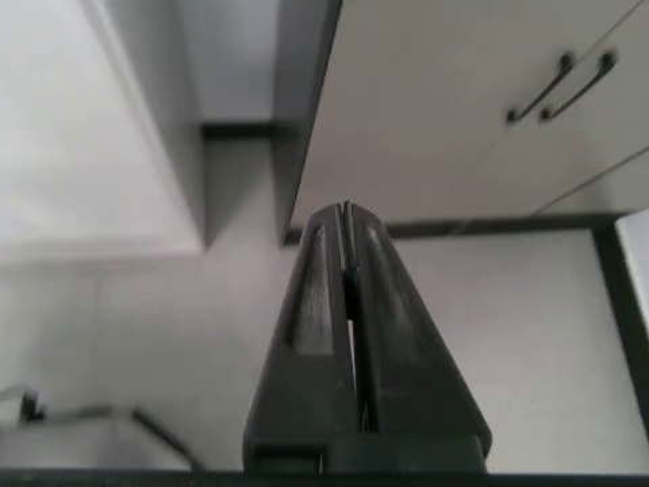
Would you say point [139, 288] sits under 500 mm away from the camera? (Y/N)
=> N.
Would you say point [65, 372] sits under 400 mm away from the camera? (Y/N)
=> N.
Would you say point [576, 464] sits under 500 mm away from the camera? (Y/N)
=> N.
